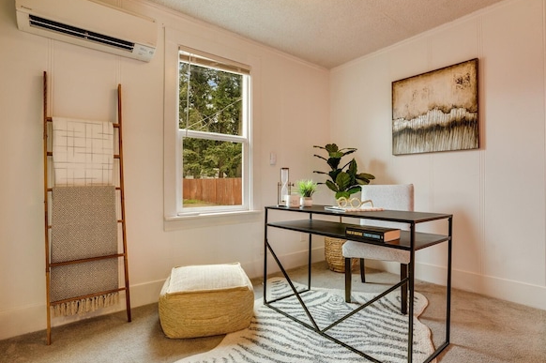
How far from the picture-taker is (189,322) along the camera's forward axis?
5.93 ft

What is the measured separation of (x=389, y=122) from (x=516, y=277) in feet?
6.08

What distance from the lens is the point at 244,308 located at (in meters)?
1.93

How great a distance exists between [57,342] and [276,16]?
3.00 metres

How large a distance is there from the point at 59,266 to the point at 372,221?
240 cm

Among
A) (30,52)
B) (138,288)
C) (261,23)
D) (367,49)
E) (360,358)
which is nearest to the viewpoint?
(360,358)

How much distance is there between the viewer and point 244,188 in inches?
123

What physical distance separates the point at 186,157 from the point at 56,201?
3.50 ft

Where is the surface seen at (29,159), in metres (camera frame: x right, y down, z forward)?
(-1.67, -0.15, 1.96)

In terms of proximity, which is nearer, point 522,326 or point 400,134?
point 522,326

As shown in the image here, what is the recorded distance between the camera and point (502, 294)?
2.46m

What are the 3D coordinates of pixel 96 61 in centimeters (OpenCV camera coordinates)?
(-136, -92, 221)

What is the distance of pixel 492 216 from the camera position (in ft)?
8.33

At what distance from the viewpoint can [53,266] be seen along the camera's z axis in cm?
189

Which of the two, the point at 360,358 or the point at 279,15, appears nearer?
the point at 360,358

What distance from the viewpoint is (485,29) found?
2.59 meters

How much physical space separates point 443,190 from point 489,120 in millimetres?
730

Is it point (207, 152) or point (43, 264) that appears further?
point (207, 152)

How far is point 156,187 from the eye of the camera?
2.48 m

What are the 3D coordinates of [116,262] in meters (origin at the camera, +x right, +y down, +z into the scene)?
(-1.17, 0.60, 2.13)

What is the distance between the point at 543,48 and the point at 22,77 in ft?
12.7

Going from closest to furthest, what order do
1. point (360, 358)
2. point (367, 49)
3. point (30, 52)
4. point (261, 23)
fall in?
point (360, 358) → point (30, 52) → point (261, 23) → point (367, 49)

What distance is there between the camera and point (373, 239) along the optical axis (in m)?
1.56
